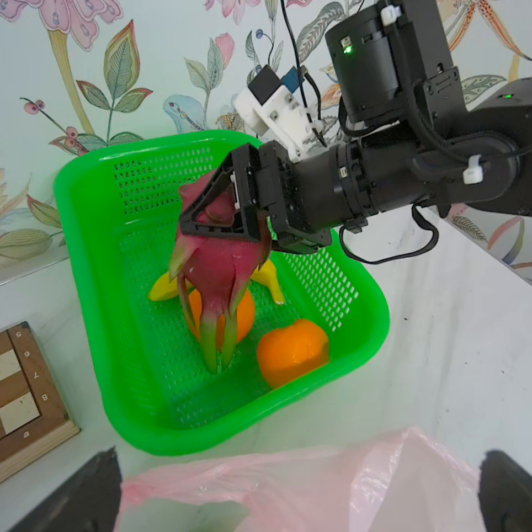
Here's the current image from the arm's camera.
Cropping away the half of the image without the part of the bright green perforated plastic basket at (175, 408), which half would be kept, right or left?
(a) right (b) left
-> (b) left
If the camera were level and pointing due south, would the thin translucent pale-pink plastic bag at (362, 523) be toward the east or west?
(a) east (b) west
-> (b) west
